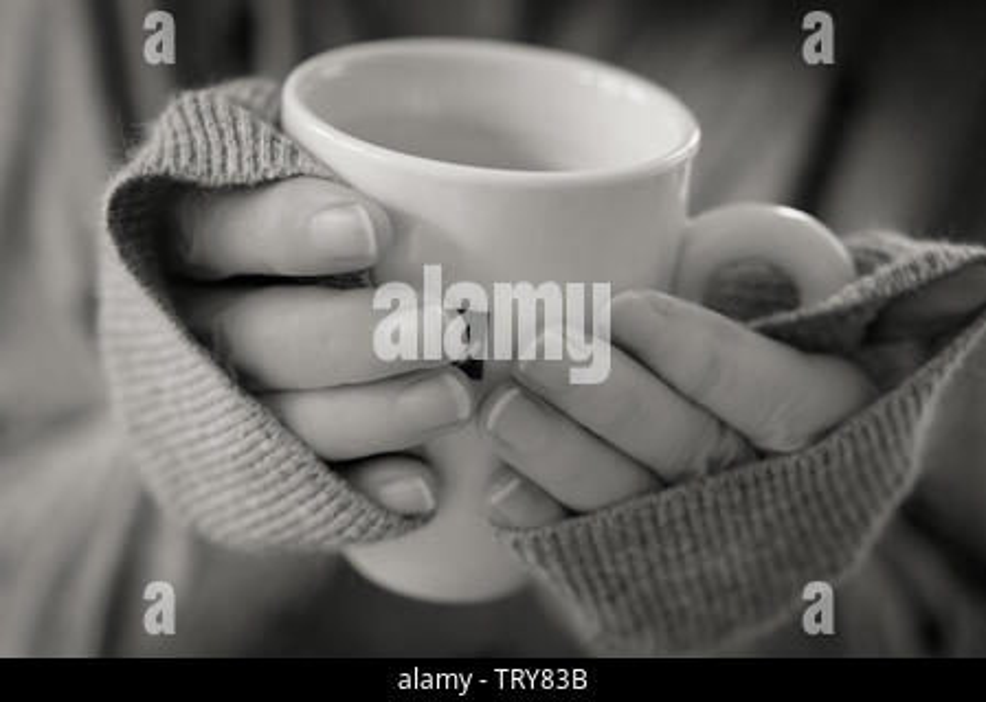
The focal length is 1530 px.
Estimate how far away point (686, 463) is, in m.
0.327
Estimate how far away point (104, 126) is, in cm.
43.1
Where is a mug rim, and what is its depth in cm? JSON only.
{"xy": [475, 170], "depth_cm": 28.9}
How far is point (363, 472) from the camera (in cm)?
31.9
